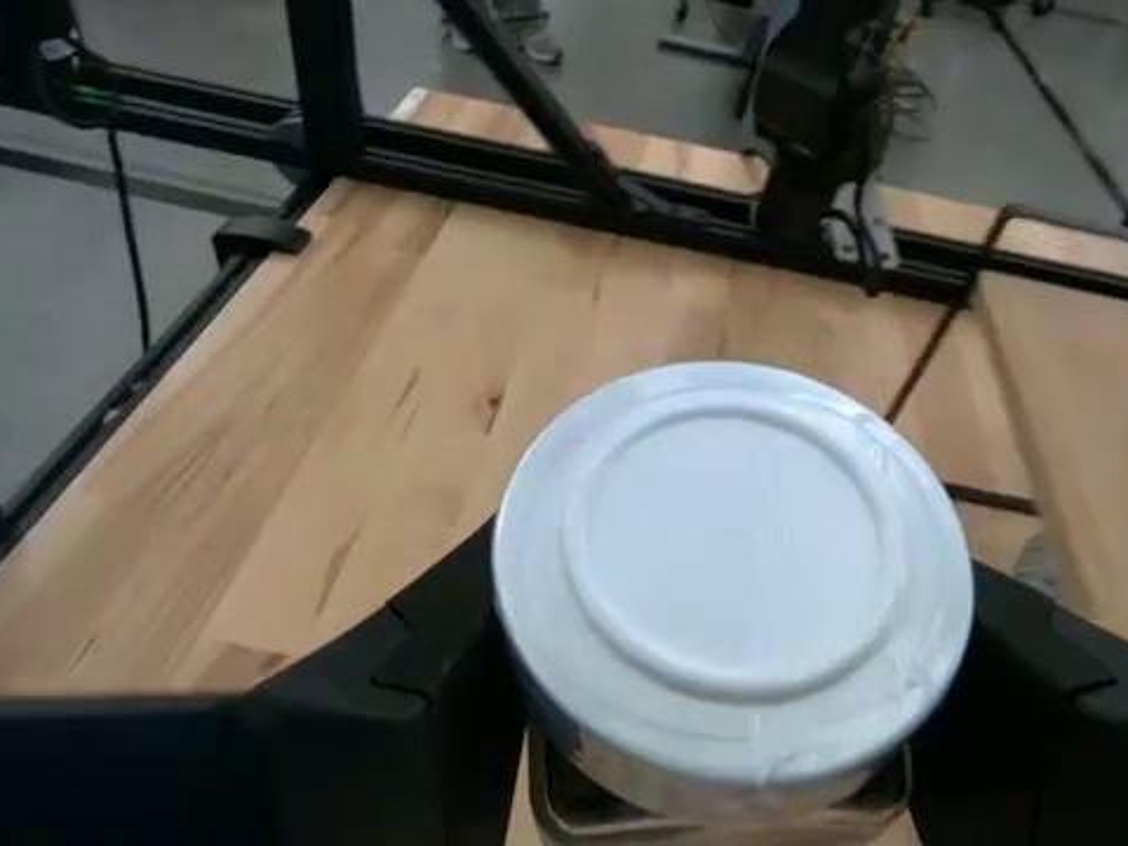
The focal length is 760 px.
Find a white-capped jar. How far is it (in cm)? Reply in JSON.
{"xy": [736, 591], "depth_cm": 7.0}
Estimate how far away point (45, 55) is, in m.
0.567
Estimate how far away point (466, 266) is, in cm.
53.5
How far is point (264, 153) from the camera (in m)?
0.590
